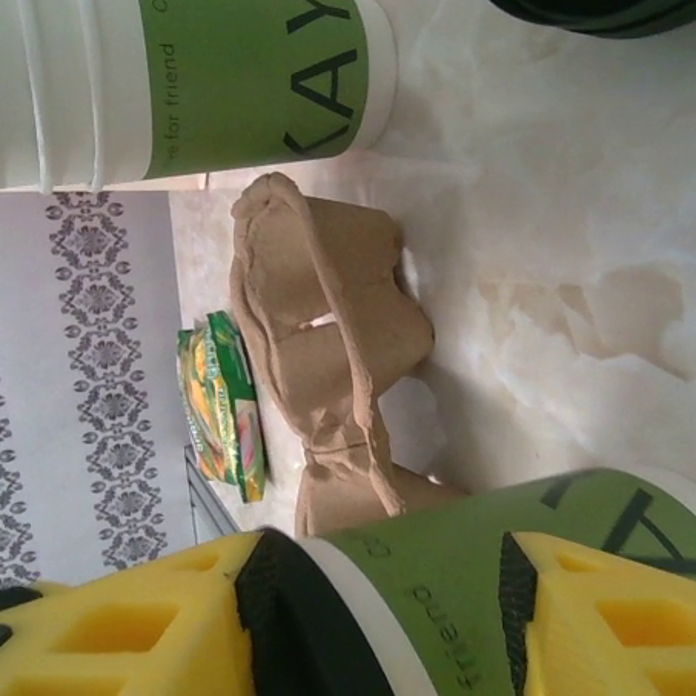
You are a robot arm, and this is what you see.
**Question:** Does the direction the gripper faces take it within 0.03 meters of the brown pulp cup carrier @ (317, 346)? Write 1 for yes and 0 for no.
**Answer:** 0

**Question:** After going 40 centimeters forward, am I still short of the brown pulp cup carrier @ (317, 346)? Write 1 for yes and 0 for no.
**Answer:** 0

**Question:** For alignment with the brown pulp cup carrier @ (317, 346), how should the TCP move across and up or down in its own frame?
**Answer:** left 0.032 meters, down 0.054 meters

